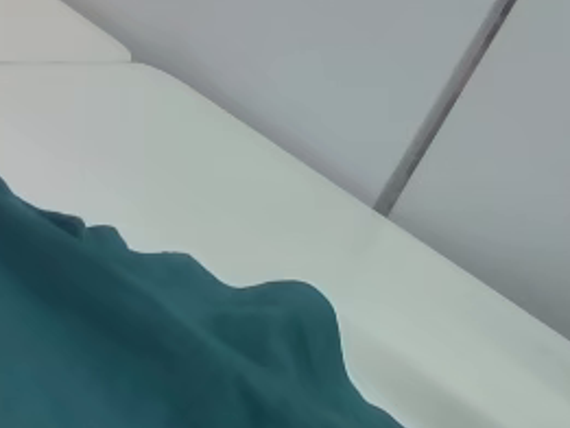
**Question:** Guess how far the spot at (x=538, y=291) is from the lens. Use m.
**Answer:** 0.841 m

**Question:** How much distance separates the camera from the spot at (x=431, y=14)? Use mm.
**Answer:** 848 mm

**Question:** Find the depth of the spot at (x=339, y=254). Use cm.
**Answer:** 74.8 cm

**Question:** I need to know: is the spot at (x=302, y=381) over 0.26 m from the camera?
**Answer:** yes

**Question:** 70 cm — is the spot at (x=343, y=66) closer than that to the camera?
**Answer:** no

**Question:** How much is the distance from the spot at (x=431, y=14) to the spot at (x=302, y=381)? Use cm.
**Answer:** 36.8 cm

